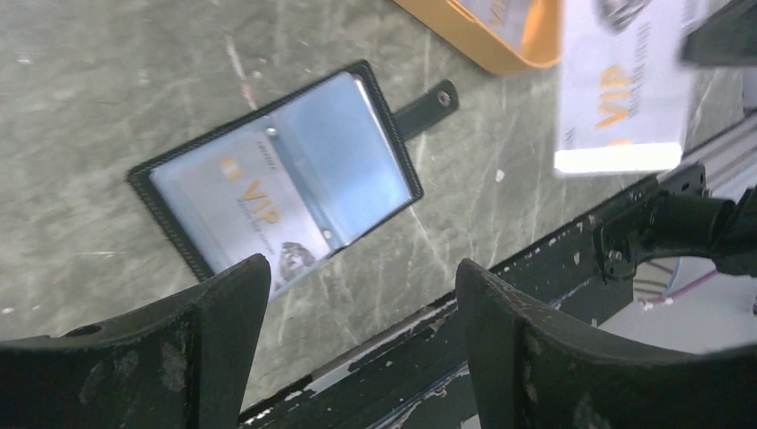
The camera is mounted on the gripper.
If this photo were flipped top to bottom, which half would the white credit card at (627, 80) appear in, right or left? Right
Starting at the middle of the photo, does the path to the white credit card at (627, 80) head away from or towards the left border? Away from
